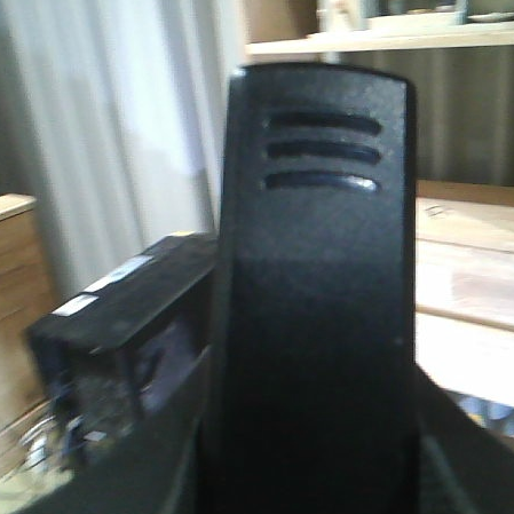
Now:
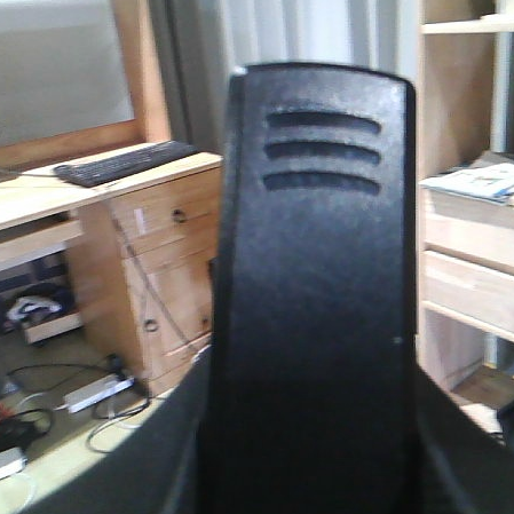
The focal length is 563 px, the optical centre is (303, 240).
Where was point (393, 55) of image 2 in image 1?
[218, 77]
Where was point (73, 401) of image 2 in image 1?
out of view
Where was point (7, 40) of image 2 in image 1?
out of view
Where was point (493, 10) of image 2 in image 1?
[319, 29]
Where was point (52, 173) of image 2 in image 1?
out of view
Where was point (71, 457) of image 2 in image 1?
out of view
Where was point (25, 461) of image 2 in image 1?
out of view
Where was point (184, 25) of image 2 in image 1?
out of view
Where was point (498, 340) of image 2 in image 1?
hidden
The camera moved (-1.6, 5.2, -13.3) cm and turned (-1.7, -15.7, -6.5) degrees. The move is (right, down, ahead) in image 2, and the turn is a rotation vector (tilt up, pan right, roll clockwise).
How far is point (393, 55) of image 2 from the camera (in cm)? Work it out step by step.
Same point in image 1: (218, 77)
Lens distortion: small
Corrected for the turn = (218, 77) rotated by (1.7, 15.7, 6.5) degrees = (393, 59)
Disparity in y = 59 - 55 = 4 px, too small to triangulate
Depth by eye ≈ 172.7 cm
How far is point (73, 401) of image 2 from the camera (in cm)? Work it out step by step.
Same point in image 1: out of view, so can't triangulate
Depth by eye ≈ 190.9 cm
